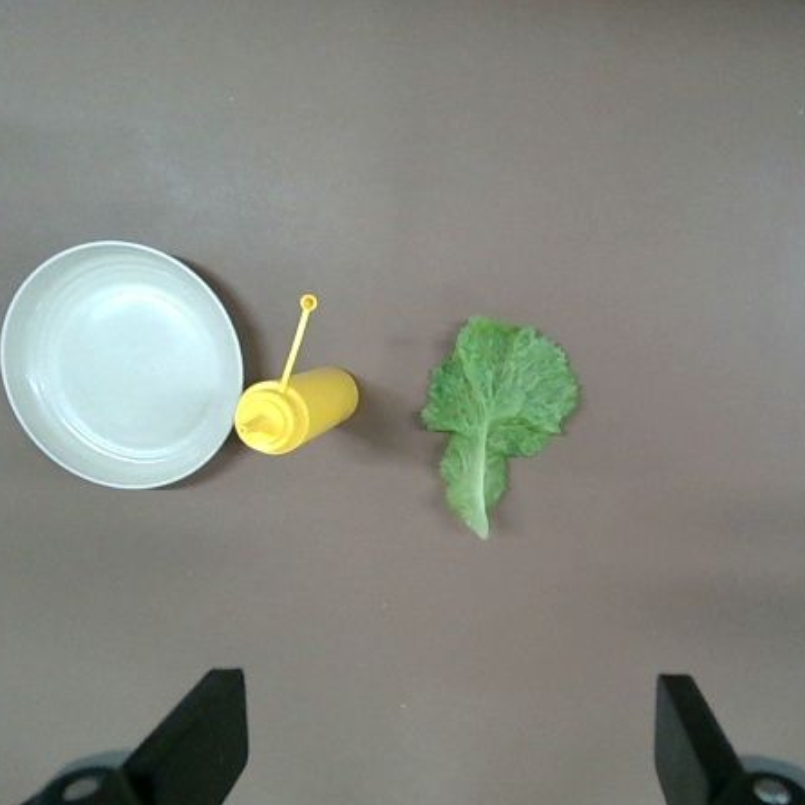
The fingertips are 16.8 inches off the table.
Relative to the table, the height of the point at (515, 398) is 0.8 inches.
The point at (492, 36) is 0.0 inches above the table.
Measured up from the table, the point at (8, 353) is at 1.0 inches.
